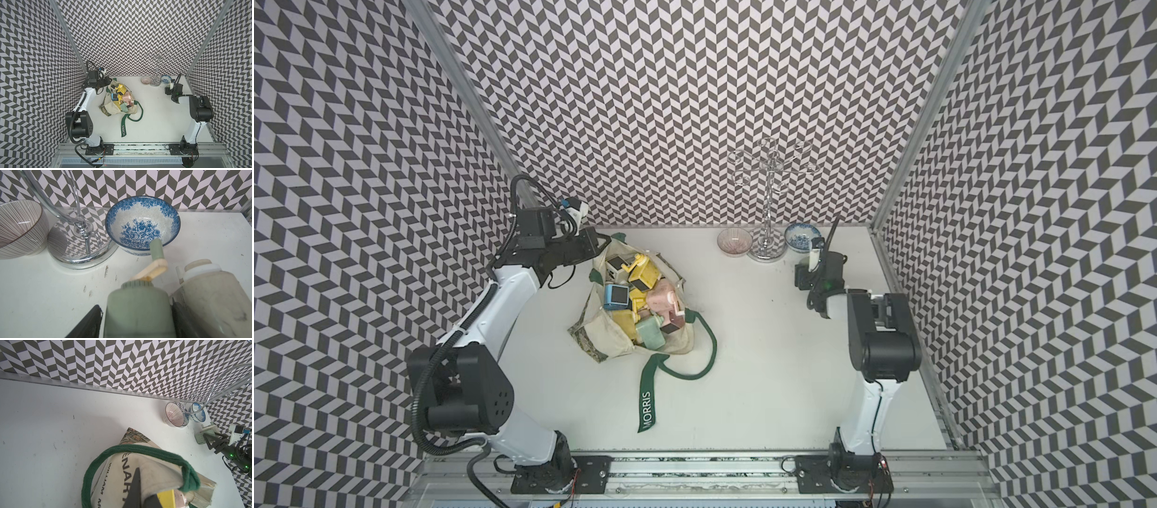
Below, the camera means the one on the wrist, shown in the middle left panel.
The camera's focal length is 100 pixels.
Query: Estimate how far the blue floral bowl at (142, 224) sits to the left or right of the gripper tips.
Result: Right by 3 cm
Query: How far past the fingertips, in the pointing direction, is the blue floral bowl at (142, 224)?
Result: Around 15 cm
